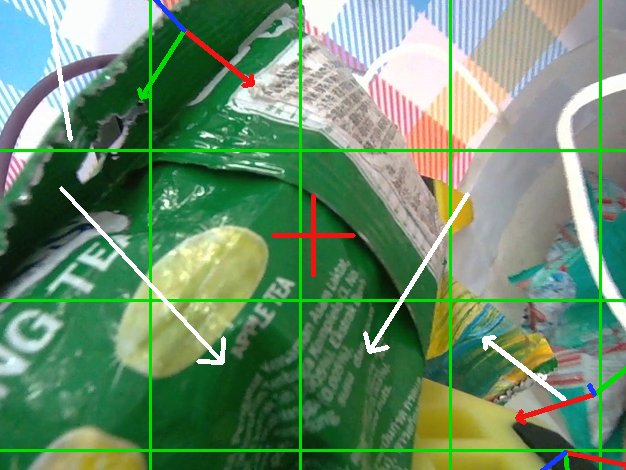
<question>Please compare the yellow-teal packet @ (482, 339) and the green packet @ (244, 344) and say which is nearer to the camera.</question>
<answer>green packet</answer>
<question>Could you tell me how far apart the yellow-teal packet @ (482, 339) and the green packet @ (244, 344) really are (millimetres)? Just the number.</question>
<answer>85</answer>
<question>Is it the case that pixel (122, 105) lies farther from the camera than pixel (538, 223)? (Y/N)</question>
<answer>N.</answer>
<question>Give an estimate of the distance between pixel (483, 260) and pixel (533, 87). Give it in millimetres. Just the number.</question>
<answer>114</answer>
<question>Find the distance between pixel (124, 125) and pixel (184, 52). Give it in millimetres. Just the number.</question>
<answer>18</answer>
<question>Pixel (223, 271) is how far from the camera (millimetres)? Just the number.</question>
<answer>48</answer>
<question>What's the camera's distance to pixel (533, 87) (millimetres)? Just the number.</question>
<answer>243</answer>
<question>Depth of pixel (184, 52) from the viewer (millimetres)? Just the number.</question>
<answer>70</answer>
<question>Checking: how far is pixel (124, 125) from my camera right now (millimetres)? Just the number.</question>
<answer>63</answer>
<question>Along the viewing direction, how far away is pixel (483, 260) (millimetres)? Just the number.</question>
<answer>260</answer>
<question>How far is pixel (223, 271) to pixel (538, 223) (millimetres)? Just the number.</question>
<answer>276</answer>
